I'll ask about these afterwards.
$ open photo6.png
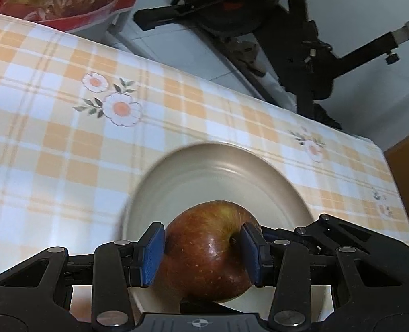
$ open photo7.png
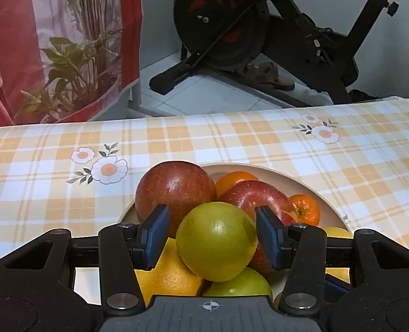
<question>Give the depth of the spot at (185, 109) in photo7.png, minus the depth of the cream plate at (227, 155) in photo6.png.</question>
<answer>0.949 m</answer>
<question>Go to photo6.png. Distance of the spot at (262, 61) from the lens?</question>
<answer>1.362 m</answer>
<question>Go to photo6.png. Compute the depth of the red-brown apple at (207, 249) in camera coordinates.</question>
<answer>0.146 m</answer>
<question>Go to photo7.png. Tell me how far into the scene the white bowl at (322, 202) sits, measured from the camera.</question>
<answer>0.255 m</answer>
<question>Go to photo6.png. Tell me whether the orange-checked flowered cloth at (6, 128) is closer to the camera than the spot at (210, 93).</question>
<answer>yes</answer>
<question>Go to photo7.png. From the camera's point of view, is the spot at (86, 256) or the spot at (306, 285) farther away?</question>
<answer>the spot at (86, 256)</answer>
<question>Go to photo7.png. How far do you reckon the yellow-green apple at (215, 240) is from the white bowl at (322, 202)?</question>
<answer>0.140 m</answer>
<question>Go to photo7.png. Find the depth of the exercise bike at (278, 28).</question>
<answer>1.062 m</answer>
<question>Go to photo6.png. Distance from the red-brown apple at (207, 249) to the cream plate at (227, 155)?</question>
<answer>0.137 m</answer>
